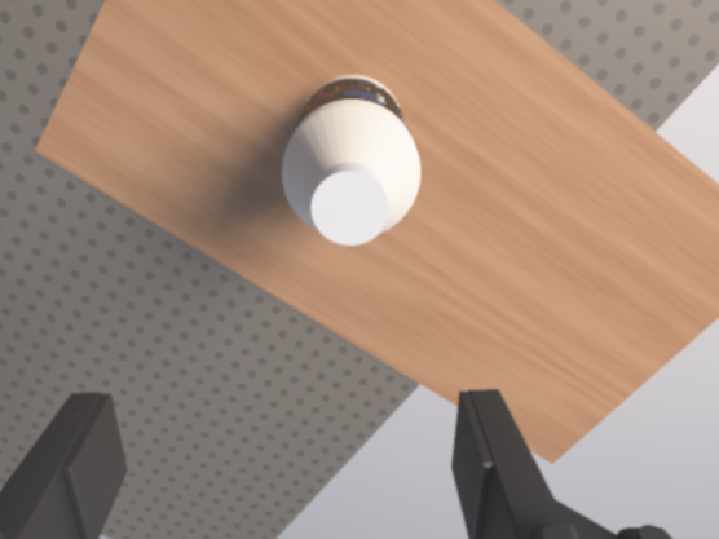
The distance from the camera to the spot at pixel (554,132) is 36.4 cm.
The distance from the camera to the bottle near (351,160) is 23.6 cm.
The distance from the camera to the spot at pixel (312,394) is 44.8 cm.
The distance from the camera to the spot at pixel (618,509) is 160.3 cm.
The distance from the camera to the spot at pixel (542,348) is 43.0 cm.
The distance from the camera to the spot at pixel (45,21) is 33.5 cm.
